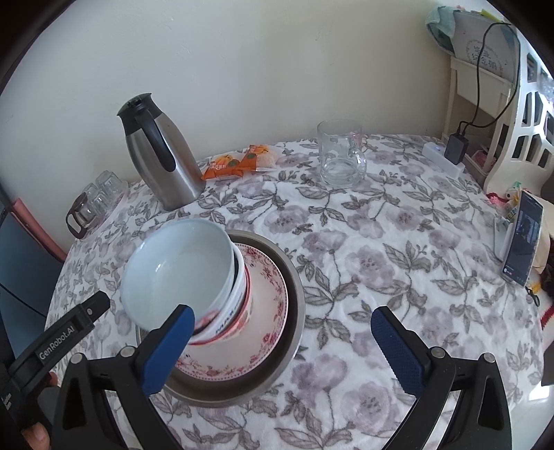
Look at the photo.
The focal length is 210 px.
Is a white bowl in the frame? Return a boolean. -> True
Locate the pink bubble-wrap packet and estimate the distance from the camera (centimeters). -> Not visible
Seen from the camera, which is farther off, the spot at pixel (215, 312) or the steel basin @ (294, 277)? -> steel basin @ (294, 277)
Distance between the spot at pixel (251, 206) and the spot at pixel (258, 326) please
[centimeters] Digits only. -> 23.7
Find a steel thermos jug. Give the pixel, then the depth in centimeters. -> (159, 152), 29.9 cm
